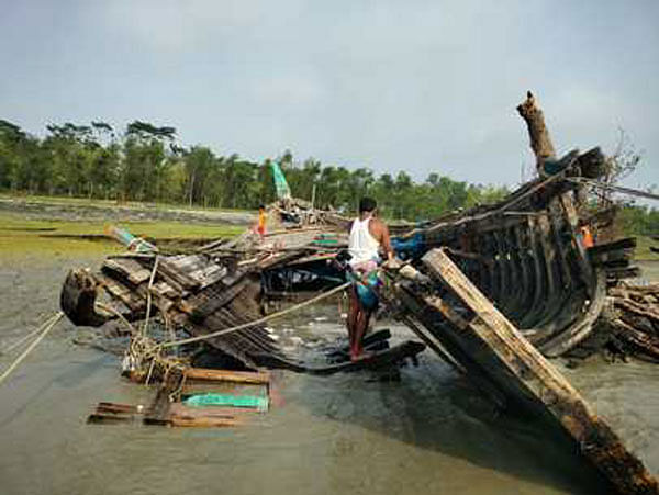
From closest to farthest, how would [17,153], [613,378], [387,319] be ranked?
[613,378] → [387,319] → [17,153]

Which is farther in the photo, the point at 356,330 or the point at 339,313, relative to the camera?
the point at 339,313

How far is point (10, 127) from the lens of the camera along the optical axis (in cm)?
6731

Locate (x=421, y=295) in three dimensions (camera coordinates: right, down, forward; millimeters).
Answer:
(798, 420, 4066)

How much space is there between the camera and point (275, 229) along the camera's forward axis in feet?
52.2

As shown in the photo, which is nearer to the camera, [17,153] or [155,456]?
[155,456]

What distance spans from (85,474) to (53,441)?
0.78 metres

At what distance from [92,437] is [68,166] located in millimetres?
57381

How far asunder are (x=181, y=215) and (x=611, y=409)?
44640 mm

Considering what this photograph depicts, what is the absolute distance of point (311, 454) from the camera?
170 inches

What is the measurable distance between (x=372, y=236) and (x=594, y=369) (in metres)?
4.50

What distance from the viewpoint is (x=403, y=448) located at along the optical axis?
4426mm

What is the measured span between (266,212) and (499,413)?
12.1m

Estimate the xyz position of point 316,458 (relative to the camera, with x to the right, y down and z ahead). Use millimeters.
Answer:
(-115, 1919, 4254)

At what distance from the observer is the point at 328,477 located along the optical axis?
3.91m

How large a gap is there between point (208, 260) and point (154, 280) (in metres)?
3.04

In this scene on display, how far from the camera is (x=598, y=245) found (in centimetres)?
651

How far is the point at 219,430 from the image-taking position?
15.5ft

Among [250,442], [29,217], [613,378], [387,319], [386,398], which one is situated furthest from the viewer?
[29,217]

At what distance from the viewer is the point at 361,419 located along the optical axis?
5.10 meters

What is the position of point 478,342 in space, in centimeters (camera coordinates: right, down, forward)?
(123, 79, 386)

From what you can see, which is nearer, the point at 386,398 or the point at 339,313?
the point at 386,398

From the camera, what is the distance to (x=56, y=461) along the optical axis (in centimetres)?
405
